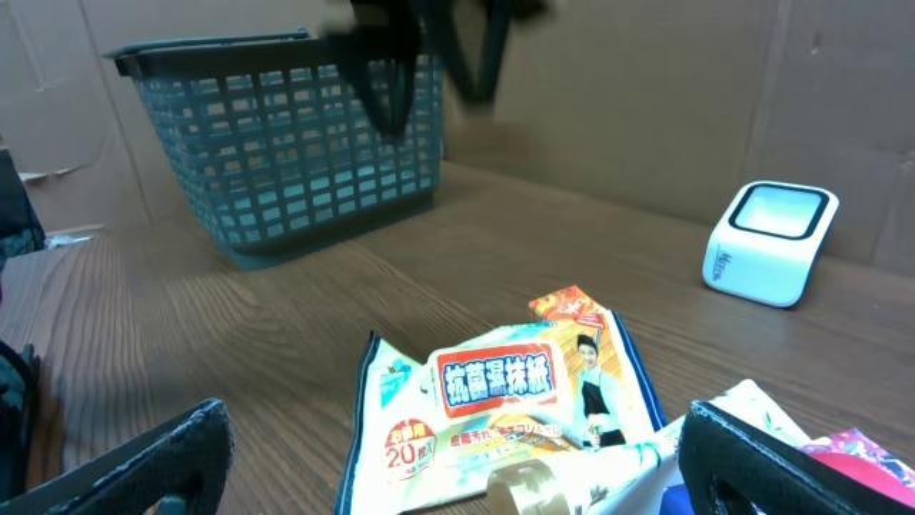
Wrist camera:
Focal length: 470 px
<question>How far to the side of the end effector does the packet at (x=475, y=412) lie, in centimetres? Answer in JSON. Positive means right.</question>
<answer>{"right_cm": 1.3}</answer>
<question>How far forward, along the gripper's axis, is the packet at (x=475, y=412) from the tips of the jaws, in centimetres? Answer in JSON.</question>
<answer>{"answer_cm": 16.3}</answer>
